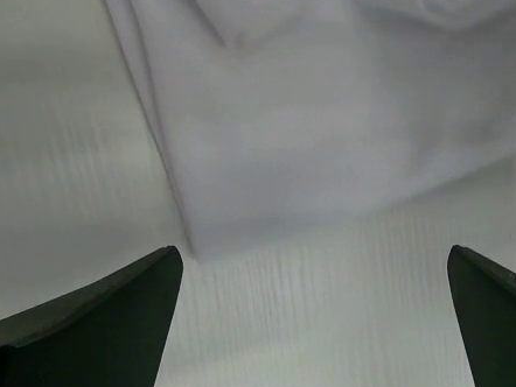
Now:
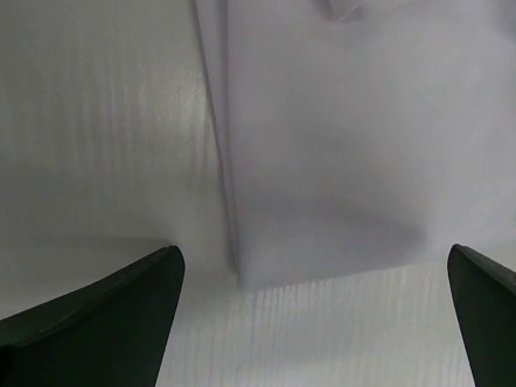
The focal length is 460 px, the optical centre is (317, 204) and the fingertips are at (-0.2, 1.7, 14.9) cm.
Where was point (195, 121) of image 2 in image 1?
[141, 145]
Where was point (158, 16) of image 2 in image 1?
[98, 68]
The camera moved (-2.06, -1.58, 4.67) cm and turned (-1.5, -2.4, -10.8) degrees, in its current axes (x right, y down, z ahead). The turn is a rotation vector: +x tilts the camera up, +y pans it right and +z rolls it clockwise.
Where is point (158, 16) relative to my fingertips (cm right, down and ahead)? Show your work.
In image 1: (98, 68)
Lens distortion: small
With the camera's turn undone = (98, 68) rotated by (1.5, 2.4, 10.8) degrees = (149, 21)
Shift in x = 149 − 158 = -9 px, too small to triangulate
Depth ≈ 13.2 cm
Right of the camera = (x − centre x) × depth ÷ focal length = (158 − 317) × 13.2 ÷ 460 = -4.6 cm
Down from the camera = (y − centre y) × depth ÷ focal length = (16 − 204) × 13.2 ÷ 460 = -5.4 cm
Offset = (right, down, depth) − fingertips = (-4.6, -5.4, 13.2) − (-0.2, 1.7, 14.9) = (-4.4, -7.1, -1.7) cm
Is that point where the fingertips would close? no
